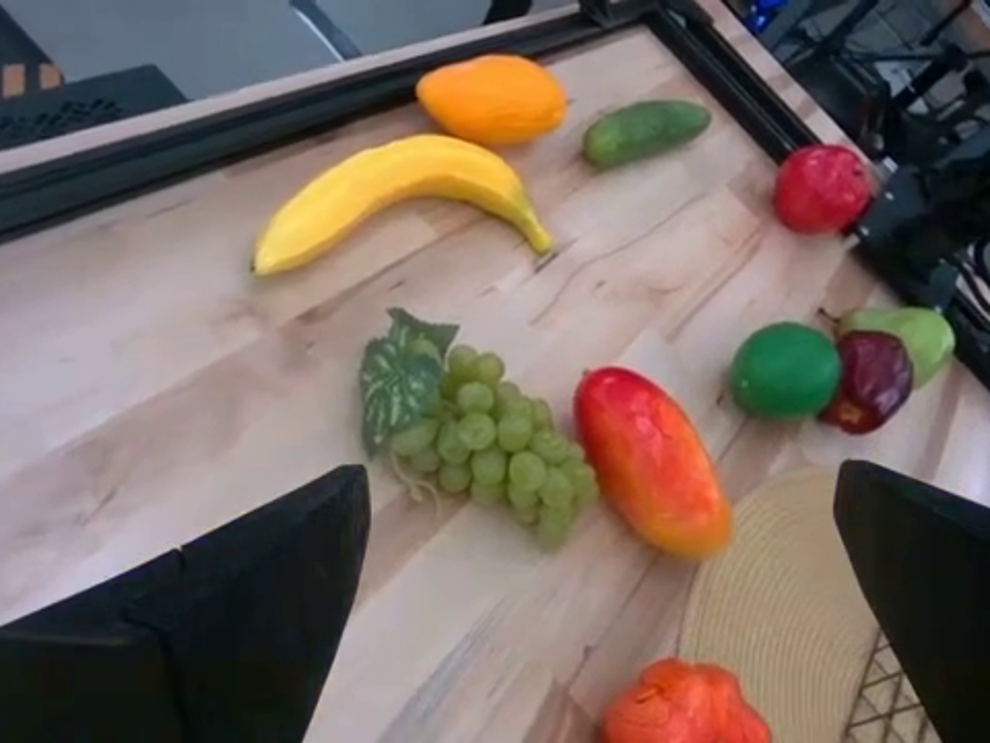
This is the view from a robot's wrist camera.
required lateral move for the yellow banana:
Left.
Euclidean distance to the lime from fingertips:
38.1 cm.
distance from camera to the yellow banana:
40.2 cm.
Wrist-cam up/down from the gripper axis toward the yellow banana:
Up.
